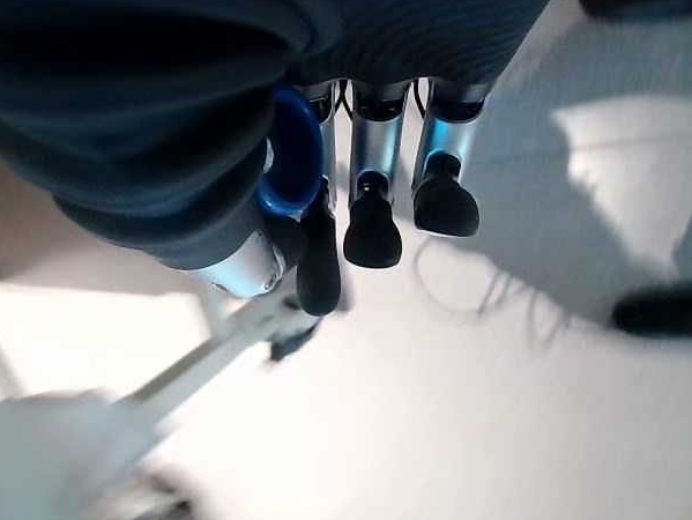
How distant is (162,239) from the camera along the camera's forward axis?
70 mm

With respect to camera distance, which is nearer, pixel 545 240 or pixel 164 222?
pixel 164 222

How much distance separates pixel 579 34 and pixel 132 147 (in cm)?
52.5

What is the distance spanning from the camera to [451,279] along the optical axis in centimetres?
57.5

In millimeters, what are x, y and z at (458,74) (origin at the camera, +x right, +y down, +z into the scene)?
(30, -50, 104)

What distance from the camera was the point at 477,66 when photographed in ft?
0.329

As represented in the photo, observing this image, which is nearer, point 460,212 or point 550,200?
point 460,212

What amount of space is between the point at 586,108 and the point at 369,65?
0.461 metres

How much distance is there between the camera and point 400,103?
0.139 metres

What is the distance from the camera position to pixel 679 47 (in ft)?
1.314

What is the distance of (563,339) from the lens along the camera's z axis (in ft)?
1.771

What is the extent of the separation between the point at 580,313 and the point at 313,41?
0.572m

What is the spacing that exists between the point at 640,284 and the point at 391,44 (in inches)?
21.48

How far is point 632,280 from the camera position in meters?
0.486

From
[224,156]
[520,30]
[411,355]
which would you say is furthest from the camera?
[411,355]

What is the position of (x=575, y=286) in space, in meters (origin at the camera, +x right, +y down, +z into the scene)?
(0.312, 0.036, 0.513)

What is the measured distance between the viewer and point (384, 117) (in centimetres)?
13.9
